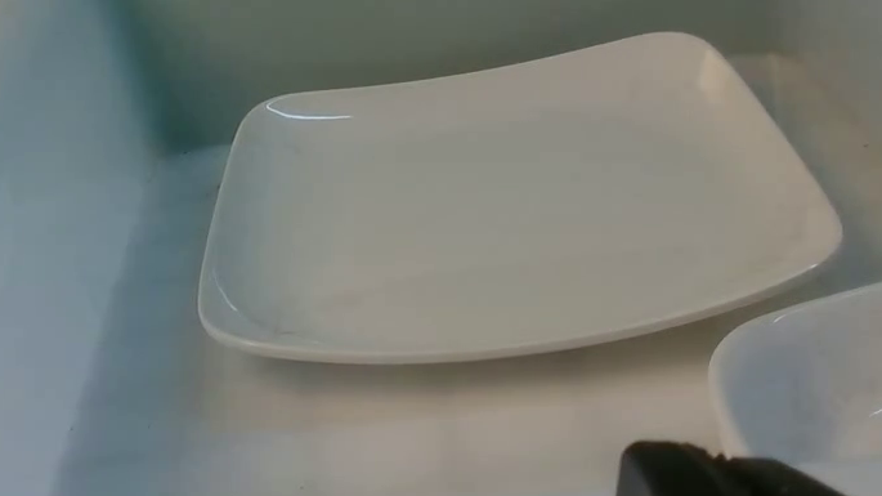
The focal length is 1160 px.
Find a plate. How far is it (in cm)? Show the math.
Location: (544, 205)
Opposite edges: (203, 259), (799, 159)
Span in pixels = sqrt((799 - 203)^2 + (259 - 159)^2) = 604 px
True span ≈ 22.9 cm
Depth = focal length * true span / span in pixels = 1160 * 22.9 / 604 = 44.0 cm
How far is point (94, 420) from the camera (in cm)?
41.6
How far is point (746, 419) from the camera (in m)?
0.310
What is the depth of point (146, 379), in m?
0.431
